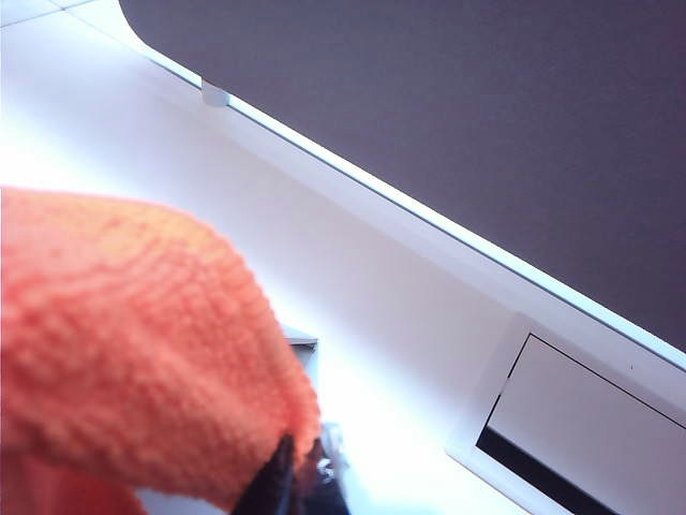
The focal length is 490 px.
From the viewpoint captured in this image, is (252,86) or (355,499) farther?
(252,86)

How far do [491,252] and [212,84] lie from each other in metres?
0.262

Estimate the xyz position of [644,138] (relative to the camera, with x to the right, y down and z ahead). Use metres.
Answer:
(0.150, -0.059, 0.248)

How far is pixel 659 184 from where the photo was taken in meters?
0.257

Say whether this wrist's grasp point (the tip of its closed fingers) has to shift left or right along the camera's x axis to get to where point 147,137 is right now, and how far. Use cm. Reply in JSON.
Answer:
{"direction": "left", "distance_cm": 14.6}

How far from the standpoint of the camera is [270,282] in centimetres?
31.1

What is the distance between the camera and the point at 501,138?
0.954 ft

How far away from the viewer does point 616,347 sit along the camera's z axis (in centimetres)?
32.7

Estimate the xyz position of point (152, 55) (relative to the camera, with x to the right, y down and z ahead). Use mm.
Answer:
(-180, -184, 450)

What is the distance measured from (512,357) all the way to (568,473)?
7.0cm

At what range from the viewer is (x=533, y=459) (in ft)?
0.870

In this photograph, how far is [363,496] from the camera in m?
0.238

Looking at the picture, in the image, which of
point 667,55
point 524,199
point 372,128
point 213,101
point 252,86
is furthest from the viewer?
point 213,101

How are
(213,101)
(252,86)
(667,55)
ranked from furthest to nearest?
(213,101)
(252,86)
(667,55)

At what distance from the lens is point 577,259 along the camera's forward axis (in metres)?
0.311

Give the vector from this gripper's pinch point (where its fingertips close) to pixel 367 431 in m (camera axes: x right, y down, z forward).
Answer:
(0.019, 0.056, 0.163)

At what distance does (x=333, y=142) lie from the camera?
366mm

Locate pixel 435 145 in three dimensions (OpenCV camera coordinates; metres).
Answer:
(0.057, -0.072, 0.319)

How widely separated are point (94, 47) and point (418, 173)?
32.3 centimetres

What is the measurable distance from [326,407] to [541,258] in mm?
173

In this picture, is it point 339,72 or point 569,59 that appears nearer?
point 569,59

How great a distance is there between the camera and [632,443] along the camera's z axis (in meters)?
0.282

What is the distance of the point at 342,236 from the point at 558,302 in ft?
0.523

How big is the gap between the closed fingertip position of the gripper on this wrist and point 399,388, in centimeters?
19.1

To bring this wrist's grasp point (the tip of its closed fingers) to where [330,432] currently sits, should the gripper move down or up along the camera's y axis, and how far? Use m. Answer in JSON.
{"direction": "down", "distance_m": 0.054}

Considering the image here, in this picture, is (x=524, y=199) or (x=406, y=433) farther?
(x=524, y=199)

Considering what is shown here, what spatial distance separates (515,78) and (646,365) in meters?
0.206
